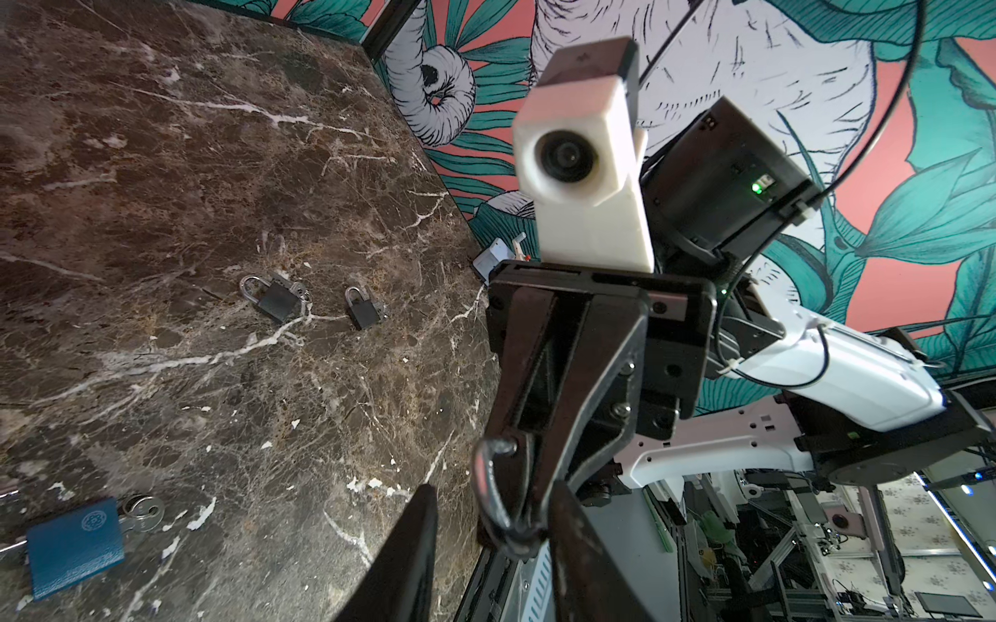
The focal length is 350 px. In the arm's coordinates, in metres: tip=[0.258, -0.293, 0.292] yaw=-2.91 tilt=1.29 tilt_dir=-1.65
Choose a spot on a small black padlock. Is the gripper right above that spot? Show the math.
Small black padlock: at (361, 309)
Spot straight below the gripper: (480, 502)
Gap right in the image ≈ 0.061 m (as if seen from straight overhead; perspective puts the point's pixel left of the landing spot)
Gap up in the image ≈ 0.237 m
Image right, in the arm's axes = (cos(yaw), sin(yaw)) = (cos(-2.91), sin(-2.91)) = (-0.973, -0.230)
Image up, in the arm's axes = (-sin(yaw), cos(yaw)) = (0.230, -0.973)
Move = gap right · image right + gap up · image up = 0.061 · (-0.973, -0.230) + 0.237 · (0.230, -0.973) = (-0.005, -0.245) m
Target = tip + move = (0.258, -0.293) + (-0.005, -0.245) = (0.253, -0.538) m
Length of the move = √((-0.005)² + (-0.245)²) = 0.245 m
Lined up (within 0.02 m)? 0.245 ≥ 0.02, so no
